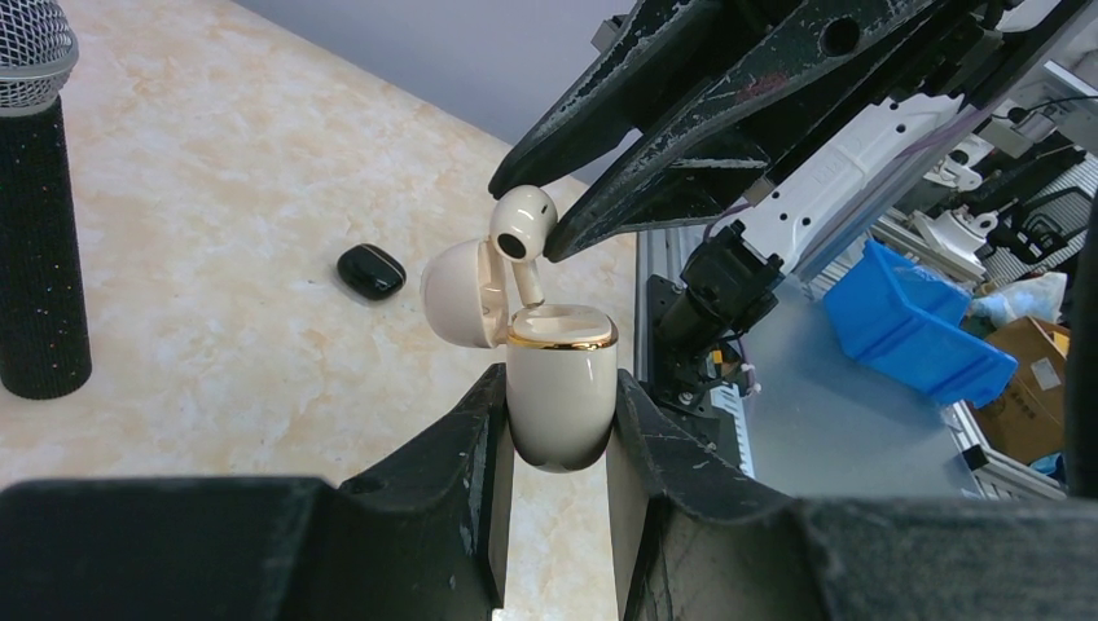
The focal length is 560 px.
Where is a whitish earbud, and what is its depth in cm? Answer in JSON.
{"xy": [523, 216], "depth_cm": 12.5}
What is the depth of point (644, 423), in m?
0.101
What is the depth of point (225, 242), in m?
0.439
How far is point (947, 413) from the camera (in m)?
0.819
